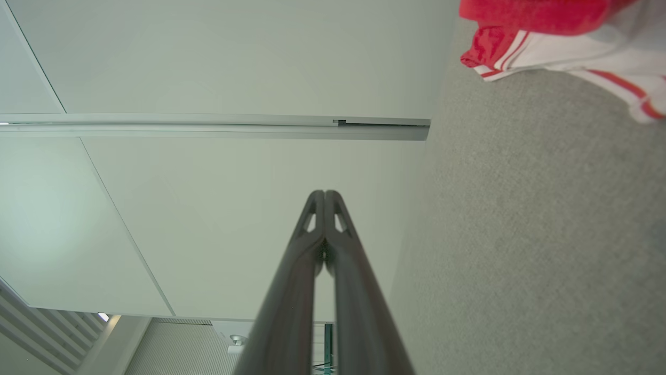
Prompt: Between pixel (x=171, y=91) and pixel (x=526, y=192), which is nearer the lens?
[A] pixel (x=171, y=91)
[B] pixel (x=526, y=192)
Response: B

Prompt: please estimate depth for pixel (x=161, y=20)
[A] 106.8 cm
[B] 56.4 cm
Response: B

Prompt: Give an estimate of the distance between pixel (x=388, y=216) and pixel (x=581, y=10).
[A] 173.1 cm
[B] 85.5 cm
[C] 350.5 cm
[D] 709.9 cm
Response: B

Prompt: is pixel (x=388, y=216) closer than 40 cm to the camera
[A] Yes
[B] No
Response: B

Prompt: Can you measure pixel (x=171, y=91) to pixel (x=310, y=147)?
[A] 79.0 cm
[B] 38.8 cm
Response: B

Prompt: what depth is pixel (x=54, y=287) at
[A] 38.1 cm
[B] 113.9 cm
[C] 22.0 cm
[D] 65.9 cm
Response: B

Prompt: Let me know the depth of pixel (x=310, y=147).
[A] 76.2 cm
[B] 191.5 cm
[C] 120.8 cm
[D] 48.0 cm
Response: A

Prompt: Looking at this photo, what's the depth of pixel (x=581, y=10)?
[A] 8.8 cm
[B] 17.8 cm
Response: A

